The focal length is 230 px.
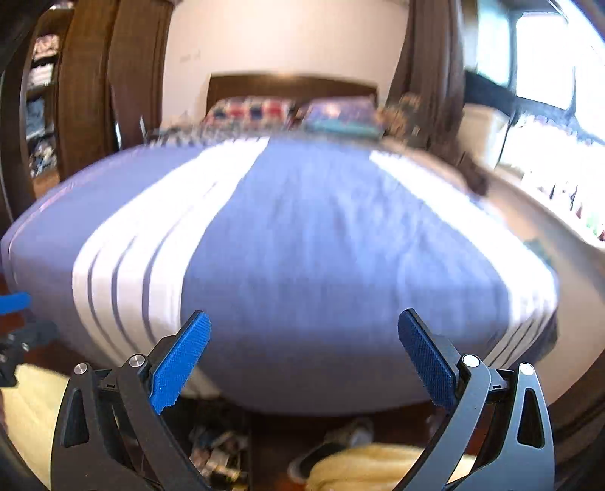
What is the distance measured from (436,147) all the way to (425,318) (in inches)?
52.31

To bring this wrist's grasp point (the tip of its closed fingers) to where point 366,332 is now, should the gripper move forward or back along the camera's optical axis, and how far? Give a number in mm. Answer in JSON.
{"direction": "forward", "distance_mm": 92}

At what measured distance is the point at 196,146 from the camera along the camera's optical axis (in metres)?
0.836

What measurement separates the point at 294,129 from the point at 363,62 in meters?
0.980

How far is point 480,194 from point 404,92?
1306mm

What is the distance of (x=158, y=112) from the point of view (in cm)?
166.7

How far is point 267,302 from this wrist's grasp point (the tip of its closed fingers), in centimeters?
10.1

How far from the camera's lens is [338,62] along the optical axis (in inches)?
59.90

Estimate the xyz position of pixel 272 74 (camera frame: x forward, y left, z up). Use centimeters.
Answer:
(155.6, 25.2, 147.2)

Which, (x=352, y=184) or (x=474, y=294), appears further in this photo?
(x=352, y=184)

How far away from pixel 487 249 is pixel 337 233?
0.298 m

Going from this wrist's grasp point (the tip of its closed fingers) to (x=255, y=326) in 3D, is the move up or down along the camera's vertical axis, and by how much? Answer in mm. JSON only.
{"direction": "down", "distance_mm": 40}

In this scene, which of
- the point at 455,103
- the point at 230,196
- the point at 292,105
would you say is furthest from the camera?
the point at 292,105

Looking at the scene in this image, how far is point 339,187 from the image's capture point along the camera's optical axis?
0.479 m

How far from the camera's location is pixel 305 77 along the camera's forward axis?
5.166ft

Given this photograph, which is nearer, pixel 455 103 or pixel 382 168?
pixel 382 168

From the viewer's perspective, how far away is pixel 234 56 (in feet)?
4.812

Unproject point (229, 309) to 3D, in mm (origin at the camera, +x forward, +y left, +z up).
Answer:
(217, 71, -60)

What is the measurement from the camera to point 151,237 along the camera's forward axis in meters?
0.258

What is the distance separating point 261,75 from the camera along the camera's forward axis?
1.557 m

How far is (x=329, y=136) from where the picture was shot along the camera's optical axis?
134.2cm

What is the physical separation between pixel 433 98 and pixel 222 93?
165.8 cm

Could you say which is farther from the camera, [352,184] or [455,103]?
[455,103]

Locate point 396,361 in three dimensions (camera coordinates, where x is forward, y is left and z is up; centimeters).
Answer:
(23.2, -11.0, -13.1)

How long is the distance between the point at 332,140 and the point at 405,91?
3.706ft

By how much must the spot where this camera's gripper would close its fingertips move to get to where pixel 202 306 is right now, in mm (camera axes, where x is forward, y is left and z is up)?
(85, 101, -21)

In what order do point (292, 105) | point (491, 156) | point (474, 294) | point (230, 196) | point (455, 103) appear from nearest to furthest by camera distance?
point (474, 294), point (230, 196), point (491, 156), point (455, 103), point (292, 105)
